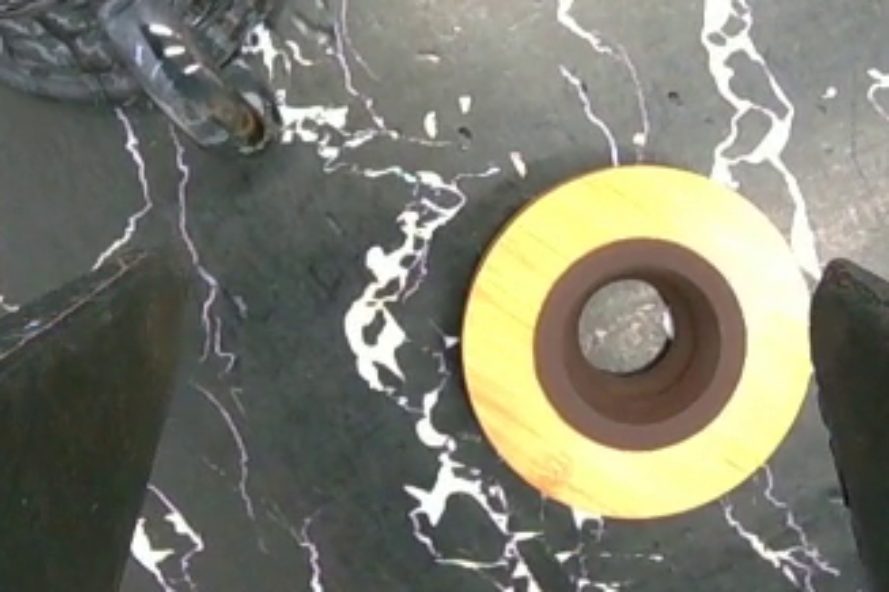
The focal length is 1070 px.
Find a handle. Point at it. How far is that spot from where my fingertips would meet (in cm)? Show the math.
Where the fingertips would meet: pixel (491, 283), depth ≈ 14.9 cm
Handle: pixel (218, 107), depth ≈ 23.8 cm
Forward = object depth − fingertip depth = 23.8 − 14.9 = 8.9 cm
Right of the fingertips ≈ -6.2 cm
Down from the fingertips ≈ -2.8 cm
Distance = √(forward² + right² + down²) = √(8.9² + (-6.2)² + (-2.8)²) = 11.2 cm
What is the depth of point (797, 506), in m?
0.33
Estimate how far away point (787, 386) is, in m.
0.30
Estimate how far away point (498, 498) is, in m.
0.32
